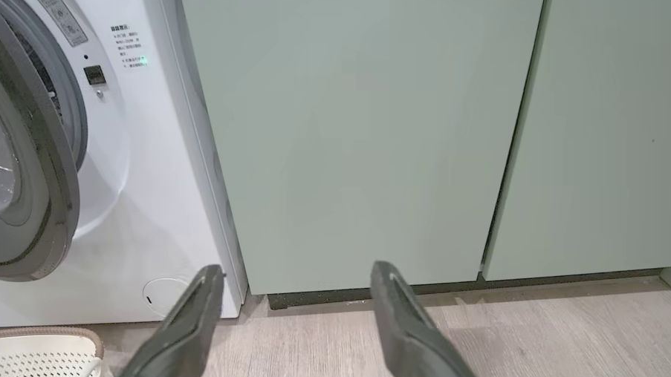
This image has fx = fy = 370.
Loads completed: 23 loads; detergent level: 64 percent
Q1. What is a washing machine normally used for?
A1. It is normally used for cleaning clothes and other laundry.

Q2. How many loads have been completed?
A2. A total of 23 loads have been completed.

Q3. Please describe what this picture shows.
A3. The picture shows a white front-loading washing machine with its round door open beside pale green cabinet panels, with part of a light-coloured basket on a wood-look floor and two dark gripper fingers in the foreground.

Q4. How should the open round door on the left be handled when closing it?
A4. It should be swung shut gently by its rim, after checking that nothing is caught in the opening.

Q5. Work out how far the washing machine door at (52, 177) is from the spot at pixel (642, 146).
A5. Around 79.8cm

